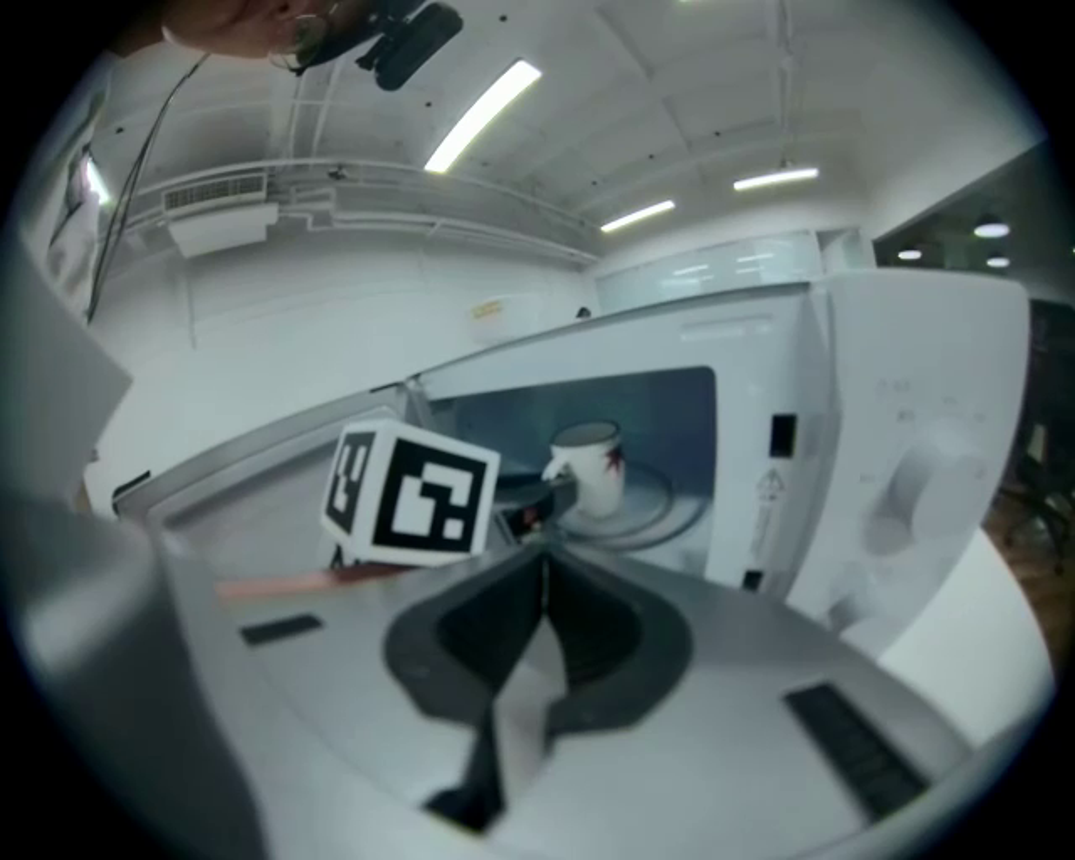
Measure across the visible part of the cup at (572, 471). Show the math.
True size ~ 8.3 cm
Edge pixels: (543, 471), (624, 471)
Size in the image = 624 - 543 = 81 px
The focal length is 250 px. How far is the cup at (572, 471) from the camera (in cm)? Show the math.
Depth = focal length * true size / size in the image = 250 * 8.3 / 81 = 25.6 cm
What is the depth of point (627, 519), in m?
0.268
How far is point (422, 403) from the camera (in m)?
0.273
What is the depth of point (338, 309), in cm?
211.6
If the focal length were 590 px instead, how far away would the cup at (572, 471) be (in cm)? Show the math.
Depth = focal length * true size / size in the image = 590 * 8.3 / 81 = 60.5 cm
